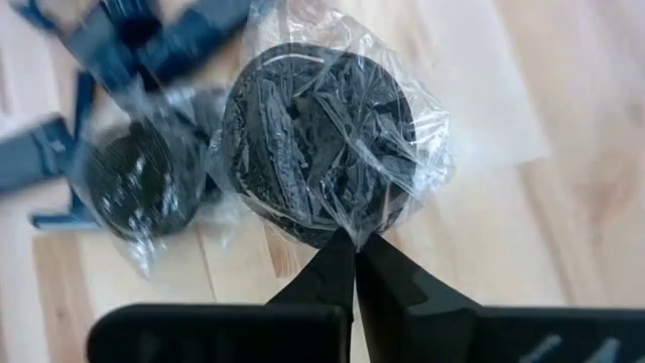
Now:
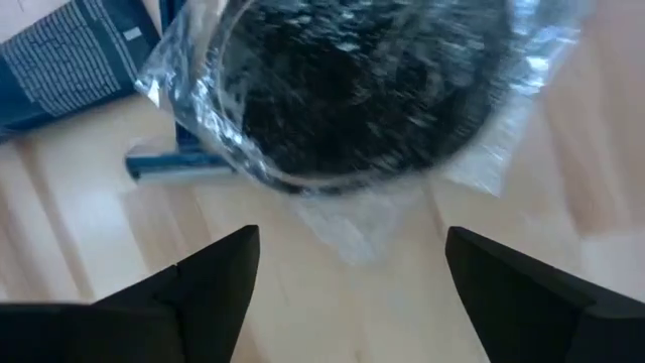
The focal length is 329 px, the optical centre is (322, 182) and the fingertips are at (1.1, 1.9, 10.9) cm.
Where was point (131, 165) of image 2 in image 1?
[35, 221]
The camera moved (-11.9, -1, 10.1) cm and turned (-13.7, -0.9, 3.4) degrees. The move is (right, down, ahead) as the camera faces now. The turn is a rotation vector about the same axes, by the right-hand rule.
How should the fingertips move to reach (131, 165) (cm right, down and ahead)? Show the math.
In image 1: (35, 221)
Lens distortion: small
With the camera's turn undone = (35, 221) rotated by (13.7, 0.9, -3.4) degrees = (46, 159)
Shift in x = 46 − 131 = -85 px
Pixels from centre = 46 − 322 = -276 px
Depth = (focal length × move right − pixels from centre × move ahead) ÷ shift = (329 × (-11.9) − (-276) × 10.1) ÷ (-85) = (-3915.1 − (-2787.6)) ÷ (-85) = -1127.5 ÷ (-85) = 13.3 cm
Right of the camera = (x − centre x) × depth ÷ focal length = (131 − 322) × 13.3 ÷ 329 = -7.7 cm
Down from the camera = (y − centre y) × depth ÷ focal length = (165 − 182) × 13.3 ÷ 329 = -0.7 cm
From the fingertips = (right, down, depth) − fingertips = (-7.7, -0.7, 13.3) − (1.1, 1.9, 10.9) = (-8.8, -2.6, 2.4) cm
Between the fingers? no
